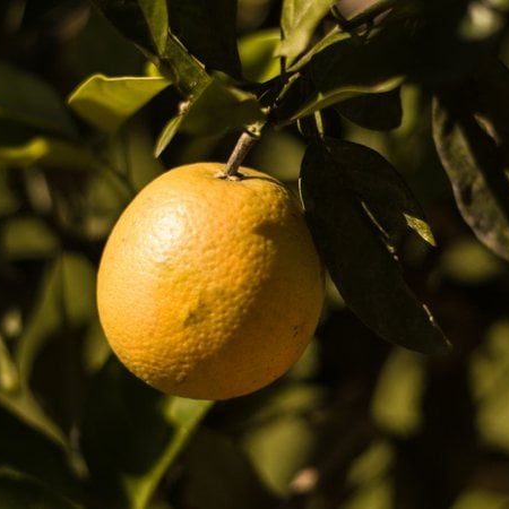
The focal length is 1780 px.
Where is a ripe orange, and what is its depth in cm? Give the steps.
Pixel: (209, 283)
Edges: (180, 394), (243, 167)
Span in the image = √((243 - 180)² + (394 - 167)²) = 236 px
Physical span ≈ 7.6 cm
Distance from the camera = focal length × physical span / span in the image = 1780 × 7.6 / 236 = 57.3 cm
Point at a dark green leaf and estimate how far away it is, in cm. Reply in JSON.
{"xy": [499, 165], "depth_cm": 59.5}
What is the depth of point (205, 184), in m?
0.58
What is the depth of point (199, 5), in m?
0.58
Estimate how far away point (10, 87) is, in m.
0.75
